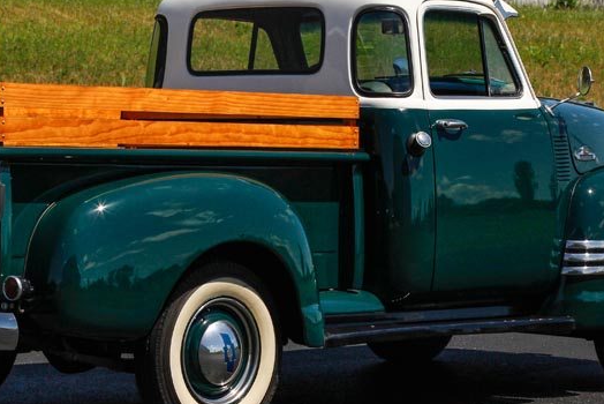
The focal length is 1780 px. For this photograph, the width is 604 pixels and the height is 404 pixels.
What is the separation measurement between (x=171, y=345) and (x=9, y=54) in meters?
25.5

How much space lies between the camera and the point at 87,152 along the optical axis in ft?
25.1

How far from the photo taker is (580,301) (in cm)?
979

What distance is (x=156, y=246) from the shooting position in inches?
304

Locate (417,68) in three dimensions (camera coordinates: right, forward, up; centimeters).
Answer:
(61, 936, 70)

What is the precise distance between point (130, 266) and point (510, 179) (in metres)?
2.65

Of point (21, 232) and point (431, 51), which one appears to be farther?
point (431, 51)

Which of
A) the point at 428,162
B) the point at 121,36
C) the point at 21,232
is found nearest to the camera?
the point at 21,232

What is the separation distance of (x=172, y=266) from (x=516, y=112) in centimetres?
269

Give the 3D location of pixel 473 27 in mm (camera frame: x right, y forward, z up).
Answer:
(946, 9847, 966)

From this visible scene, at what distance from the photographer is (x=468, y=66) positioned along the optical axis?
9.71 meters

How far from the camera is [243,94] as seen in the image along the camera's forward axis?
8.35 m

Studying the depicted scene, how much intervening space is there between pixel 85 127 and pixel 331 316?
5.89ft

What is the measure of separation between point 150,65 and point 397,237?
231 cm

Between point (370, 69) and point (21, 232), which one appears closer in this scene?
point (21, 232)

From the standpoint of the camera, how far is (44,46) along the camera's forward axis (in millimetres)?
33373

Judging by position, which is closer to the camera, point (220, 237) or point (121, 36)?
point (220, 237)

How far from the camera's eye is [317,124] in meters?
8.77

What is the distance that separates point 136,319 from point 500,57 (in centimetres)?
314

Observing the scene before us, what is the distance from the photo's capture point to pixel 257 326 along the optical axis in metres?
8.29

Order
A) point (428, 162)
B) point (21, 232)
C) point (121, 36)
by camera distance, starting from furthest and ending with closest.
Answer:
1. point (121, 36)
2. point (428, 162)
3. point (21, 232)

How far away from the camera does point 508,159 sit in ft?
31.3

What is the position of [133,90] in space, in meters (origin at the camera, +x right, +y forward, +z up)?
(-0.76, 7.95, 0.50)
